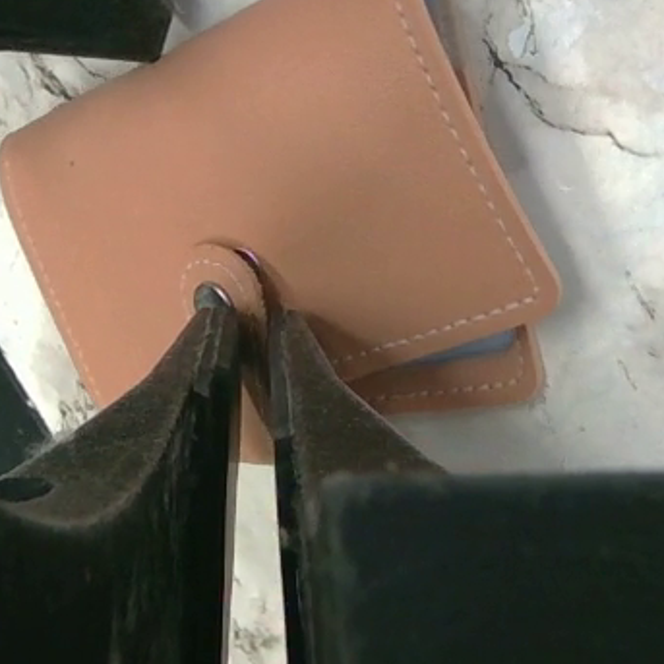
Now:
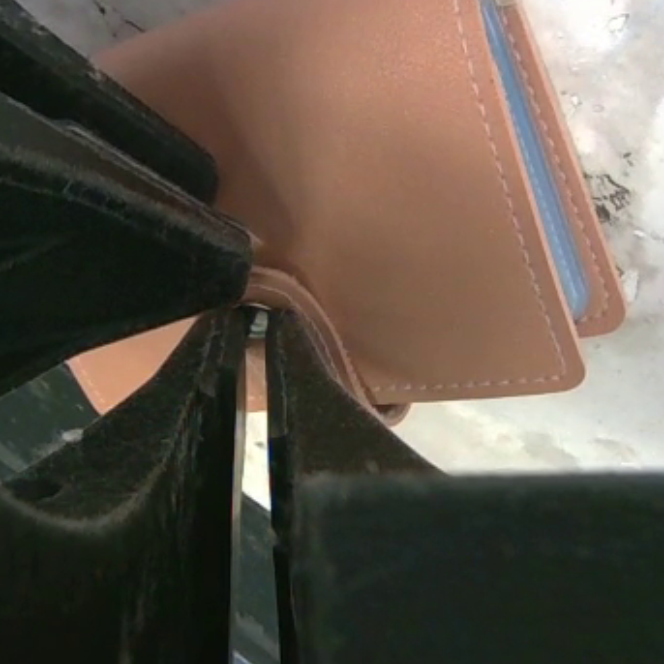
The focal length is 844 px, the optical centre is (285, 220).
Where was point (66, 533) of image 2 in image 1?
on the gripper
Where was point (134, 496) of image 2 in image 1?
on the gripper
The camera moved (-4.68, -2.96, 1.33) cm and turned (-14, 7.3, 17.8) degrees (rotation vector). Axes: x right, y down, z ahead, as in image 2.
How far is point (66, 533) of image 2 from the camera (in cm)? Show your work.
Match in image 1: it moves with the camera, so can't triangulate
Depth by eye ≈ 4.2 cm
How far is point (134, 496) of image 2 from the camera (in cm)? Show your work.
Match in image 1: it moves with the camera, so can't triangulate
Depth by eye ≈ 7.0 cm
